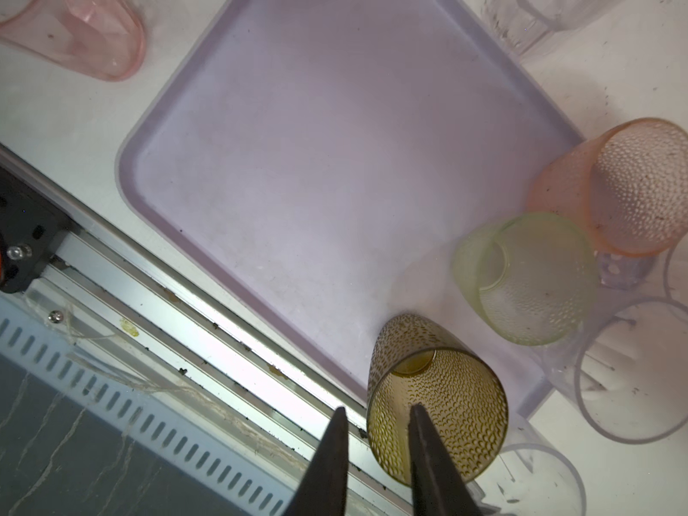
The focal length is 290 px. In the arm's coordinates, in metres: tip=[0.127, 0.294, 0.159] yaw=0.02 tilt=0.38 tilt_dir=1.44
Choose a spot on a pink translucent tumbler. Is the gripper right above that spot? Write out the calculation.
Pink translucent tumbler: at (86, 35)
Where the gripper would land: (368, 305)
Error right in the image ≈ -0.175 m
Error up in the image ≈ 0.169 m
Image right, in the arm's axes = (cos(yaw), sin(yaw)) = (cos(0.02), sin(0.02)) = (1.000, 0.020)
Image up, in the arm's axes = (-sin(yaw), cos(yaw)) = (-0.020, 1.000)
Move = error right × image right + error up × image up = -0.175 × (1.000, 0.020) + 0.169 × (-0.020, 1.000) = (-0.178, 0.166) m
New position = tip + move = (0.127, 0.294) + (-0.178, 0.166) = (-0.051, 0.460) m
Length of the move = √((-0.178)² + 0.166²) = 0.243 m
Lined up (within 0.02 m)? 0.243 ≥ 0.02, so no
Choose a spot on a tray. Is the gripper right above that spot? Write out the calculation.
Tray: at (346, 130)
Where the gripper would land: (368, 305)
Error right in the image ≈ -0.018 m
Error up in the image ≈ 0.132 m
Image right, in the arm's axes = (cos(yaw), sin(yaw)) = (cos(0.02), sin(0.02)) = (1.000, 0.020)
Image up, in the arm's axes = (-sin(yaw), cos(yaw)) = (-0.020, 1.000)
Move = error right × image right + error up × image up = -0.018 × (1.000, 0.020) + 0.132 × (-0.020, 1.000) = (-0.021, 0.132) m
New position = tip + move = (0.127, 0.294) + (-0.021, 0.132) = (0.106, 0.426) m
Length of the move = √((-0.021)² + 0.132²) = 0.134 m
Lined up (within 0.02 m)? 0.134 ≥ 0.02, so no
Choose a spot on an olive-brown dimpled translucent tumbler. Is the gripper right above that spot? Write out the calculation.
Olive-brown dimpled translucent tumbler: at (427, 370)
Where the gripper would land: (368, 305)
Error right in the image ≈ 0.049 m
Error up in the image ≈ -0.049 m
Image right, in the arm's axes = (cos(yaw), sin(yaw)) = (cos(0.02), sin(0.02)) = (1.000, 0.020)
Image up, in the arm's axes = (-sin(yaw), cos(yaw)) = (-0.020, 1.000)
Move = error right × image right + error up × image up = 0.049 × (1.000, 0.020) + (-0.049) × (-0.020, 1.000) = (0.050, -0.048) m
New position = tip + move = (0.127, 0.294) + (0.050, -0.048) = (0.177, 0.246) m
Length of the move = √(0.050² + (-0.048)²) = 0.069 m
Lined up (within 0.02 m)? 0.069 ≥ 0.02, so no
